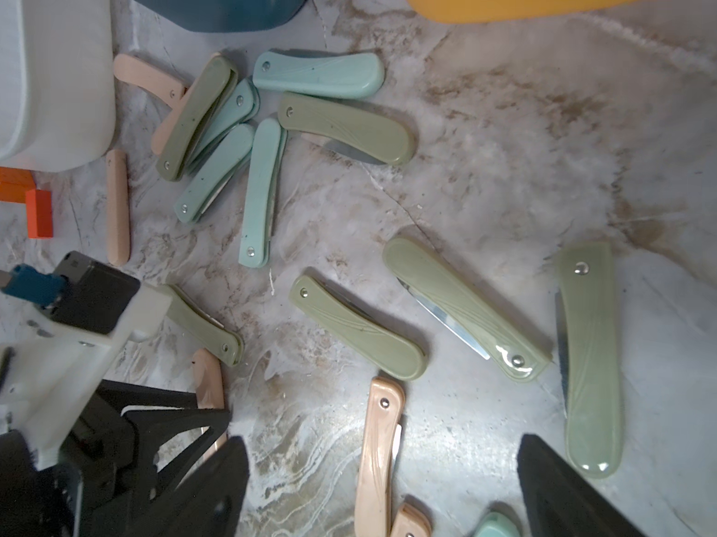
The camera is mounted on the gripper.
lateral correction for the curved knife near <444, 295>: right
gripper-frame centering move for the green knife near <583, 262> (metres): right 0.087, then up 0.031
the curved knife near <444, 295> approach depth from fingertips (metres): 0.080
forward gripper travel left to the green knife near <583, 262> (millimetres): 64
